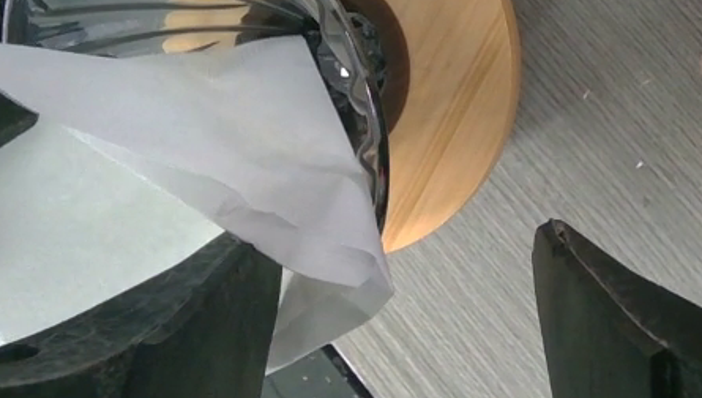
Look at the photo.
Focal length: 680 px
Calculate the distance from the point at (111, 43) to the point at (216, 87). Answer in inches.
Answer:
Approximately 2.2 inches.
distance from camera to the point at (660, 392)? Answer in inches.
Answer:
Approximately 2.8 inches.
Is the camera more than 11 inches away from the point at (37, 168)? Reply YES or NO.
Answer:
NO.
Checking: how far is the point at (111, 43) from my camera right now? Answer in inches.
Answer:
Approximately 7.3 inches.
